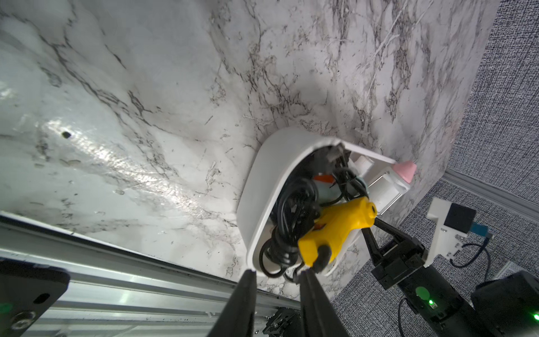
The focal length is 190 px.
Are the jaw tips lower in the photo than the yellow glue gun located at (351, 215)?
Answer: yes
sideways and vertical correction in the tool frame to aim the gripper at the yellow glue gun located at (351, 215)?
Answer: right: 70mm, down: 25mm
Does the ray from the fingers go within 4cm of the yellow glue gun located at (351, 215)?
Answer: no
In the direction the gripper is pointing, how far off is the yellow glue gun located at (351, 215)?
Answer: approximately 77mm
